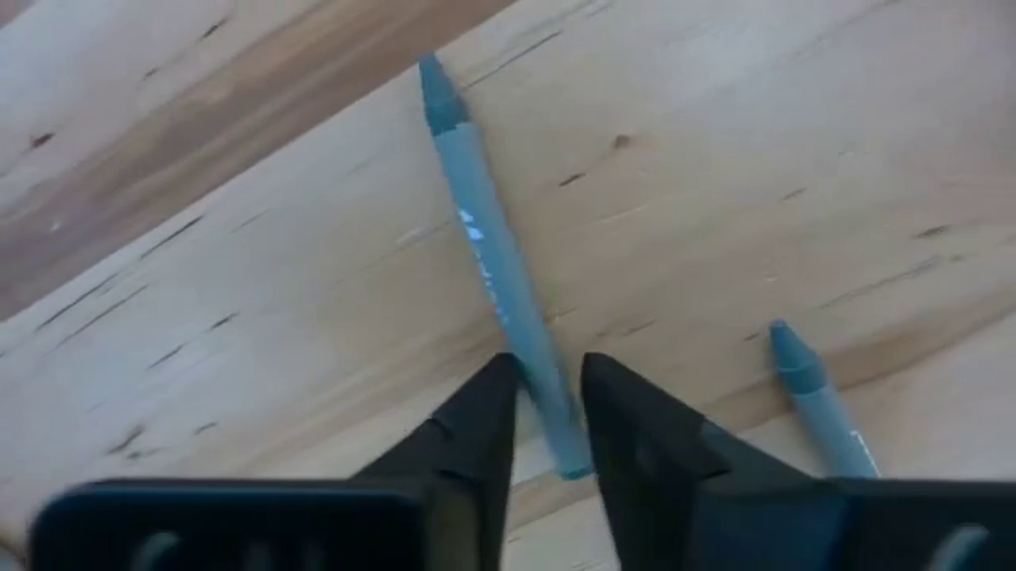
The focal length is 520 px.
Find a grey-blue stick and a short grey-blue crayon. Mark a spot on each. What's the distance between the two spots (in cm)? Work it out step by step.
Grey-blue stick: pixel (453, 129), depth ≈ 9.2 cm
Short grey-blue crayon: pixel (842, 444), depth ≈ 10.3 cm
Gap in the image plane ≈ 9.8 cm
Depth gap = 10.3 - 9.2 = 1.1 cm
Distance = √(gap in the image plane² + depth gap²) = √(9.8² + 1.1²) = 9.9 cm
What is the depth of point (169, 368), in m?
0.114
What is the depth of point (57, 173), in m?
0.103
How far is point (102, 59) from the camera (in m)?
0.096
